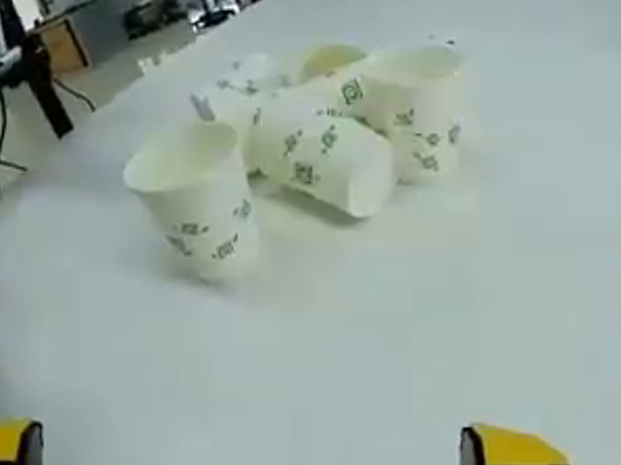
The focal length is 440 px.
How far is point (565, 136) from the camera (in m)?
0.285
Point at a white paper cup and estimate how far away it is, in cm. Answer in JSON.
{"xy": [336, 161], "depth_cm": 26.4}
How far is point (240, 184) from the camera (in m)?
0.246
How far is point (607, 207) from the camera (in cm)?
21.9
